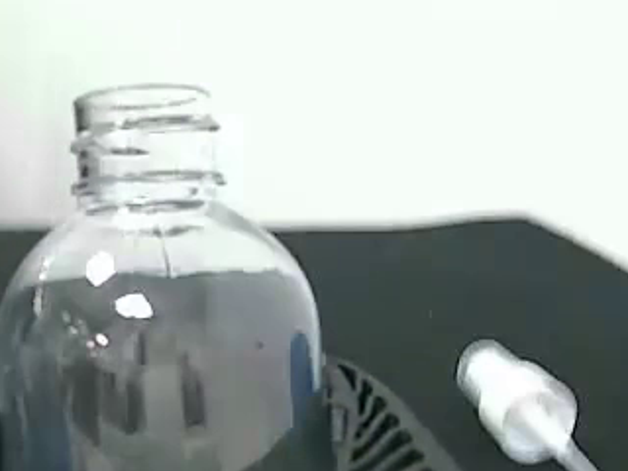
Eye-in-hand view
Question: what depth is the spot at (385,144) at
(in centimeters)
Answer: 65.9 cm

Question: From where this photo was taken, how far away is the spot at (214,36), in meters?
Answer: 0.855 m

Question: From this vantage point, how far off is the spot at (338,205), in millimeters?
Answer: 705 mm

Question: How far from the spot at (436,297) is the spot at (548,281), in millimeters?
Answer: 76 mm

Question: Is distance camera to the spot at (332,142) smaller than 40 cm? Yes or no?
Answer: No

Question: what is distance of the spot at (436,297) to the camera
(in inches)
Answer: 15.4 in

